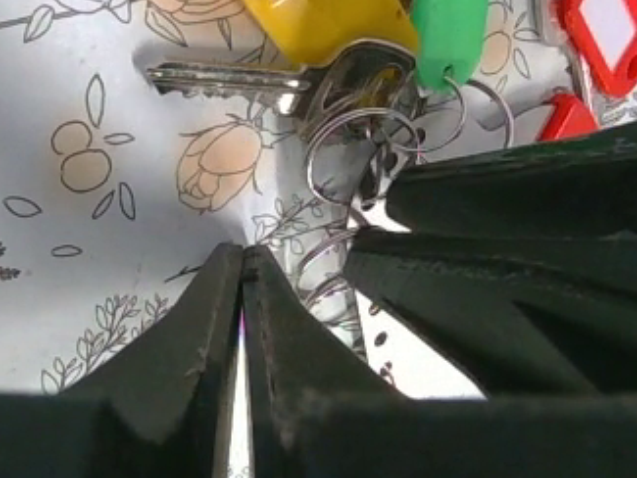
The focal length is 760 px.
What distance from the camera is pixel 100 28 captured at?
0.116 metres

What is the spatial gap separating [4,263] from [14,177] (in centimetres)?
1.5

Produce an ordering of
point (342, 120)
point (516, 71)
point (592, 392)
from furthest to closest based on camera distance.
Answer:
point (516, 71) → point (342, 120) → point (592, 392)

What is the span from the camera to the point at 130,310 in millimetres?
142

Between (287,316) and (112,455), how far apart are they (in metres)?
0.065

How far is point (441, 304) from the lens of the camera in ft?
0.437

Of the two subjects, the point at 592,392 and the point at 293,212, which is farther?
the point at 293,212

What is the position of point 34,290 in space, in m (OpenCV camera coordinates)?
(-0.049, 0.009, 0.128)

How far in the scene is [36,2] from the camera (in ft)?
0.354

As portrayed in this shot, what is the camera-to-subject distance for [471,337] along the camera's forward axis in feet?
0.439

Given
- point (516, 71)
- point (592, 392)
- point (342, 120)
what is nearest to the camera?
point (592, 392)

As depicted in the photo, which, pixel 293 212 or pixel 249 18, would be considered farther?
pixel 293 212

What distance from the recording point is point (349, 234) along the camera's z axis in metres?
0.168

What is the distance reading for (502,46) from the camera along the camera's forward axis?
17.4 centimetres

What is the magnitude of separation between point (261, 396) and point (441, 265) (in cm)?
5.5

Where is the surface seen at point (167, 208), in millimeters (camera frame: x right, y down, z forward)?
(-28, -6, 138)

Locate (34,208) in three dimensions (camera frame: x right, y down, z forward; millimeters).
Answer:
(-47, -5, 122)

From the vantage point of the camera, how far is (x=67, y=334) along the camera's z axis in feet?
0.446

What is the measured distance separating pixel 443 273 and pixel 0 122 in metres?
0.075

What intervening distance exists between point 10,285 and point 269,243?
5.2cm

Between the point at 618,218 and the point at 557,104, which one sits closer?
the point at 618,218

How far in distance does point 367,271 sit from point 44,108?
0.209ft

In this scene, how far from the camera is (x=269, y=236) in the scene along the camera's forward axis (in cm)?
15.5
